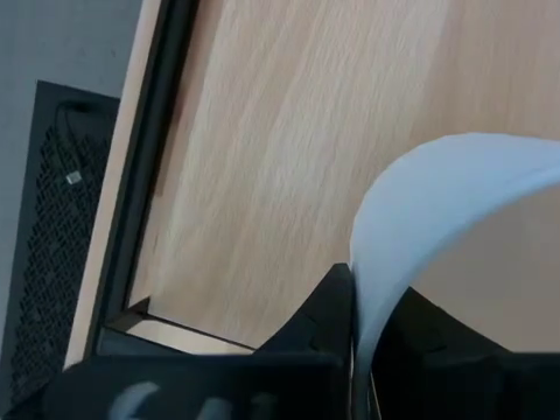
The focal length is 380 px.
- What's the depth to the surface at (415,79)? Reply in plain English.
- The surface at (415,79) is at a depth of 0.142 m.
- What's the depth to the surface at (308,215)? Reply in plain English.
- The surface at (308,215) is at a depth of 0.153 m.
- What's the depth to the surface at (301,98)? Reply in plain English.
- The surface at (301,98) is at a depth of 0.150 m.
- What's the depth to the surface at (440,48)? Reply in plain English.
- The surface at (440,48) is at a depth of 0.139 m.
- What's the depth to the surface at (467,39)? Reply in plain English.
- The surface at (467,39) is at a depth of 0.137 m.
